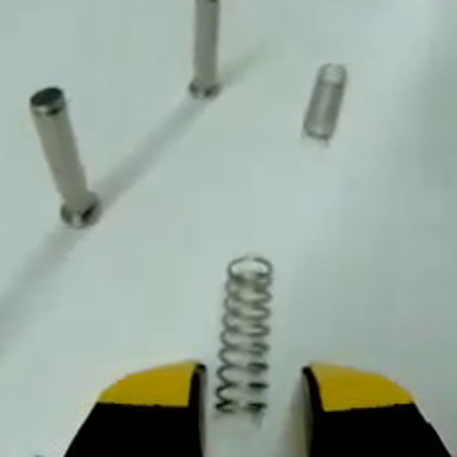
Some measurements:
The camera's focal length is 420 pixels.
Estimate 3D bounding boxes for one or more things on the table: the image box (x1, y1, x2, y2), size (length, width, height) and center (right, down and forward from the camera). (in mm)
metal pin: [30, 87, 100, 228], [14, 10, 57], [-56, -20, 137] mm

